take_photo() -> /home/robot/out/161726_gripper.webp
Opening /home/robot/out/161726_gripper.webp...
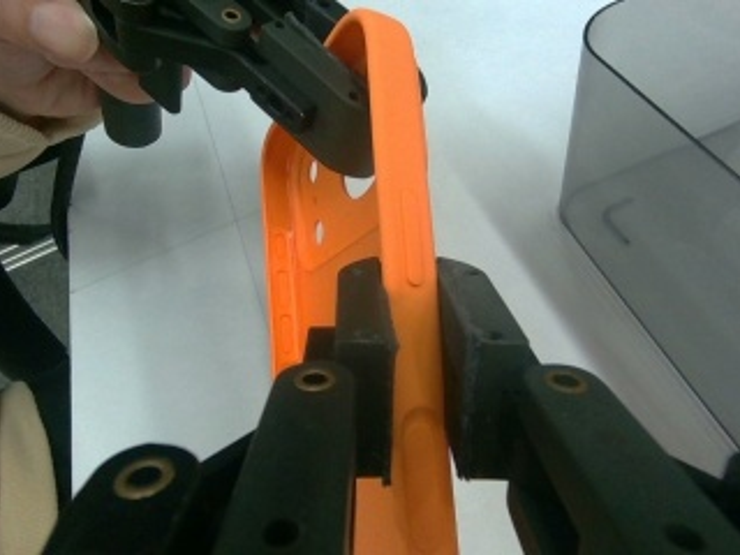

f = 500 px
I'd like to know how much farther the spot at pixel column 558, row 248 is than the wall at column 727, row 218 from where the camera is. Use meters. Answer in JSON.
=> {"answer_m": 0.106}
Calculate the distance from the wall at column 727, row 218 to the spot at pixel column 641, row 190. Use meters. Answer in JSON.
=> {"answer_m": 0.038}
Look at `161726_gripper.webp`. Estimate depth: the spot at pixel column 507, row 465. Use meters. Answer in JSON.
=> {"answer_m": 0.080}
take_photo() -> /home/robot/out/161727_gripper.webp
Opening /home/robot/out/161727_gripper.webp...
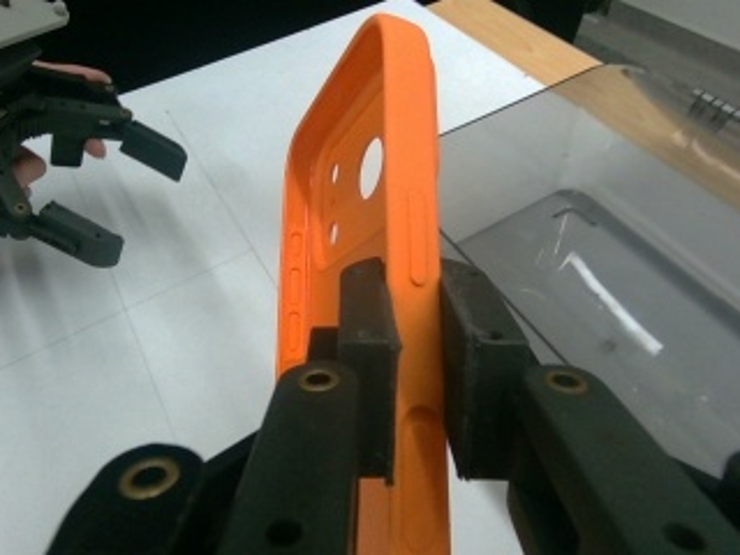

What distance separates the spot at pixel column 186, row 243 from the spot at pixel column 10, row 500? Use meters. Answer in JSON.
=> {"answer_m": 0.184}
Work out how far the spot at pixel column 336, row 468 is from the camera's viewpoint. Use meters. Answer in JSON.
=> {"answer_m": 0.054}
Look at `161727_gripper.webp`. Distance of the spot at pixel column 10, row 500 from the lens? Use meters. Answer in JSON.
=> {"answer_m": 0.260}
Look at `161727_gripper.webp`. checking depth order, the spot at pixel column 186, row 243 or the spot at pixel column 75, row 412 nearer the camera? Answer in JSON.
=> {"answer": "spot at pixel column 75, row 412"}
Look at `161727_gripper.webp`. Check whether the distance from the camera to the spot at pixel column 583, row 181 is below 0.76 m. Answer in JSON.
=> {"answer": true}
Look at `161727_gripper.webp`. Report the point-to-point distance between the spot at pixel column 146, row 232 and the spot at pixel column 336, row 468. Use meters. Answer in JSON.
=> {"answer_m": 0.359}
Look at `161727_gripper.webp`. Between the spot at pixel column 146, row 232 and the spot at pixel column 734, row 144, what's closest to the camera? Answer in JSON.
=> {"answer": "spot at pixel column 734, row 144"}
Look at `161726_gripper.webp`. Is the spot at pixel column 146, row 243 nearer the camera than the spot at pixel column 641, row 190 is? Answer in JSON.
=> {"answer": false}
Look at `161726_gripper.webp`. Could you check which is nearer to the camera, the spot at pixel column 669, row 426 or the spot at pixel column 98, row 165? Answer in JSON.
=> {"answer": "spot at pixel column 669, row 426"}
